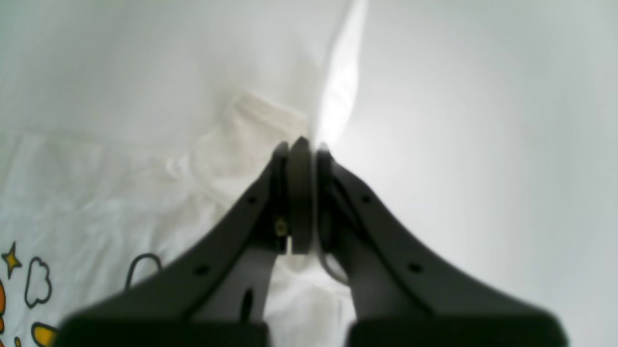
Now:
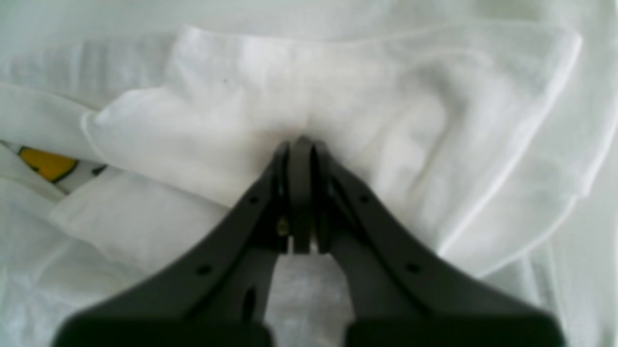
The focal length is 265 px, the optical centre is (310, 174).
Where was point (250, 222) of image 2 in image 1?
on the gripper
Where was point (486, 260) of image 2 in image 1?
out of view
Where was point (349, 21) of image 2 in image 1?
hidden
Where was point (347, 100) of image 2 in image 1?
out of view
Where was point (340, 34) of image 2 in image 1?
hidden
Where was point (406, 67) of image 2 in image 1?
hidden
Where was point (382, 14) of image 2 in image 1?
hidden
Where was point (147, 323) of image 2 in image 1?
on the gripper
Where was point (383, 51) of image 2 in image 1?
hidden
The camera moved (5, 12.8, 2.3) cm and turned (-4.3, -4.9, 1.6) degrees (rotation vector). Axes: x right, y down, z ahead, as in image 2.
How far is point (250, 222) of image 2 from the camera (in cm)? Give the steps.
Same point in image 1: it moves with the camera, so can't triangulate
Depth by eye ≈ 7.4 cm
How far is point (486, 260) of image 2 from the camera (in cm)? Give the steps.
Same point in image 1: out of view, so can't triangulate
Depth by eye ≈ 12.1 cm
